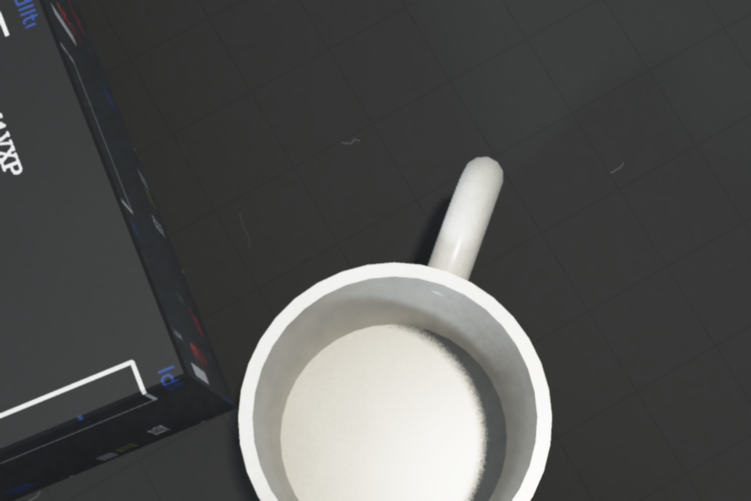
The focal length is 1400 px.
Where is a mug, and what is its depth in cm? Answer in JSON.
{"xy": [400, 381], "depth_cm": 38.5}
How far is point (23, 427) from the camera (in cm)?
29.3
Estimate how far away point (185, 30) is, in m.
0.409
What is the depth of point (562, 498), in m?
0.383
